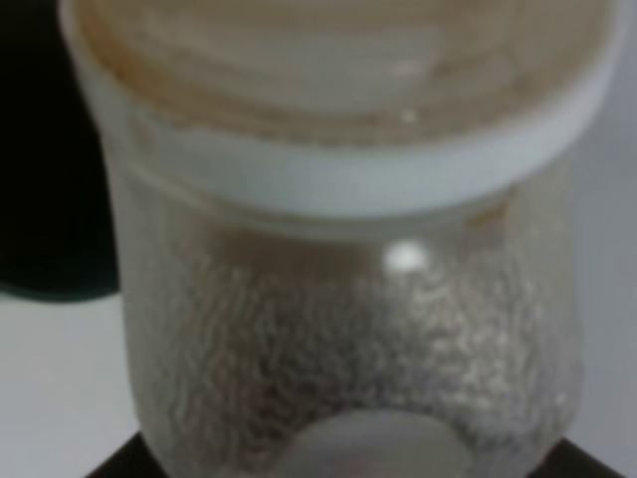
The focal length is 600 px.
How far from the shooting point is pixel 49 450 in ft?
0.616

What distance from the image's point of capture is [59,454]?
0.190m
